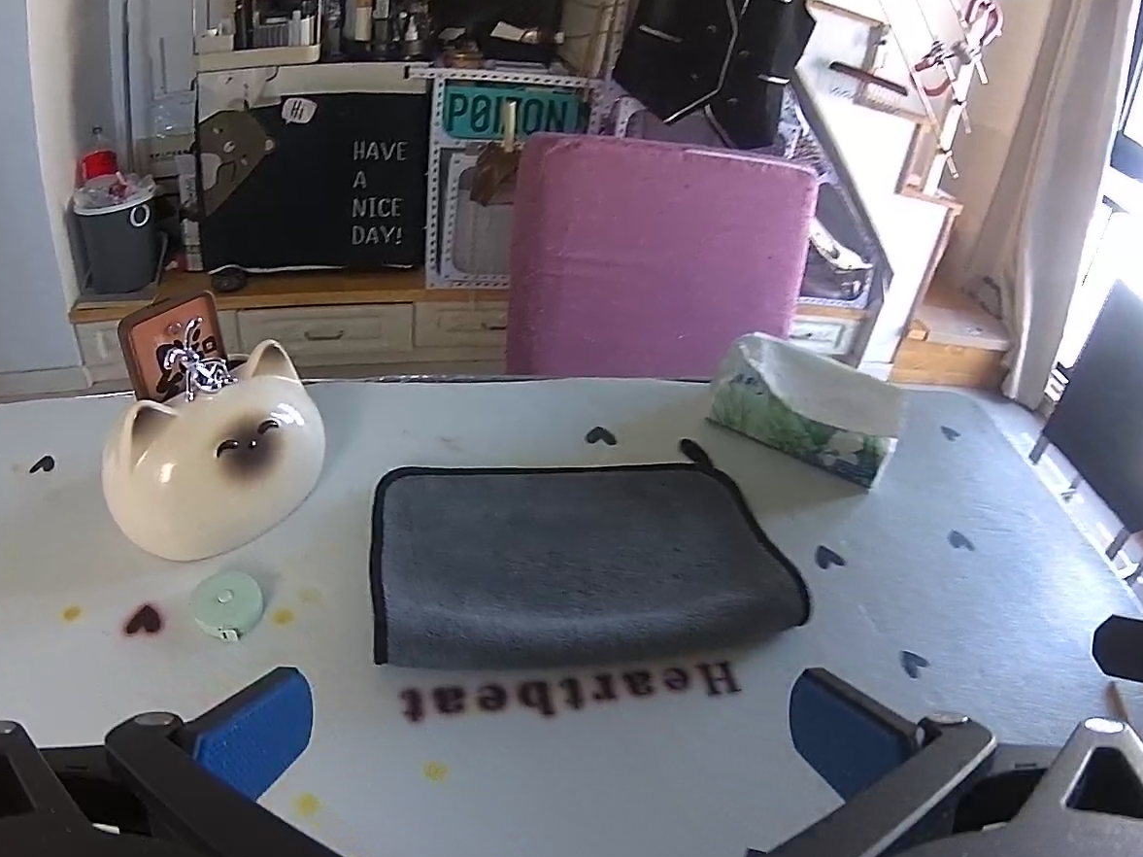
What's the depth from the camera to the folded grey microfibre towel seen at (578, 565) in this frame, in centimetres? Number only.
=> 51.2
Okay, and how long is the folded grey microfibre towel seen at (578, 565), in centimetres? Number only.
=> 30.0
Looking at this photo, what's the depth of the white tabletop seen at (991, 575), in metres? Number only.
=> 0.571
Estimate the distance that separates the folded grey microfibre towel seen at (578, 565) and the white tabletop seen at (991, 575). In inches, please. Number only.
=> 15.2
